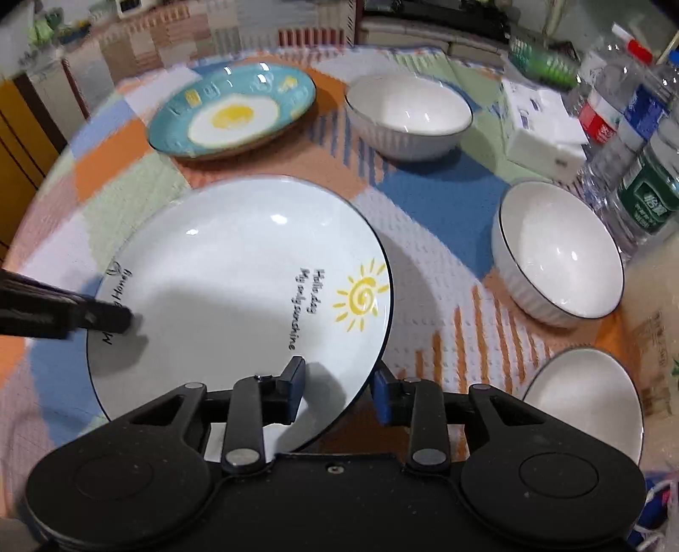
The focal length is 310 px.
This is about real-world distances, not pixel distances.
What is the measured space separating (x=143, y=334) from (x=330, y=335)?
120mm

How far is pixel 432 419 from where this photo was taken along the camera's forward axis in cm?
7.2

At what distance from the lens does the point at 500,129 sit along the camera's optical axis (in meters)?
0.320

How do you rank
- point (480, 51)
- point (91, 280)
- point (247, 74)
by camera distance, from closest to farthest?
1. point (91, 280)
2. point (247, 74)
3. point (480, 51)

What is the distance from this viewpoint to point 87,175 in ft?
0.995

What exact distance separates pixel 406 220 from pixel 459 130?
0.306 feet

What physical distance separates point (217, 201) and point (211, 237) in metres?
0.027

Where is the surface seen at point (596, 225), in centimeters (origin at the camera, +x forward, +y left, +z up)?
(18.9, -21.5, 5.8)

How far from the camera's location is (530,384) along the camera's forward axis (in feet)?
0.461

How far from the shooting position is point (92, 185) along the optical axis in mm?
294

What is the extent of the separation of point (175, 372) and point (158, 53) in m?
1.421

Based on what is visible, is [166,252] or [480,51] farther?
[480,51]

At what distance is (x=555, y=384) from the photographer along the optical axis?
0.161 metres

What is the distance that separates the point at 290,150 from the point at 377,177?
0.095m

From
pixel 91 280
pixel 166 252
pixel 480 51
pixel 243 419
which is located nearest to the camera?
pixel 243 419

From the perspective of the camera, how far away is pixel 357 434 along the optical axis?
0.186 metres

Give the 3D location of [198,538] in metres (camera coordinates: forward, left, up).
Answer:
(0.036, 0.021, -0.038)

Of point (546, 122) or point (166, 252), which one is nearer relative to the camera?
point (166, 252)

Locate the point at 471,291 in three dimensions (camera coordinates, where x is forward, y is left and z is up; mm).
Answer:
(228, -106, 3)

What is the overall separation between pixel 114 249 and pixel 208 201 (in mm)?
132

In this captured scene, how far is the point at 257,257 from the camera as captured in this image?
0.206m

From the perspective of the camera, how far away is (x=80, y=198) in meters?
0.285
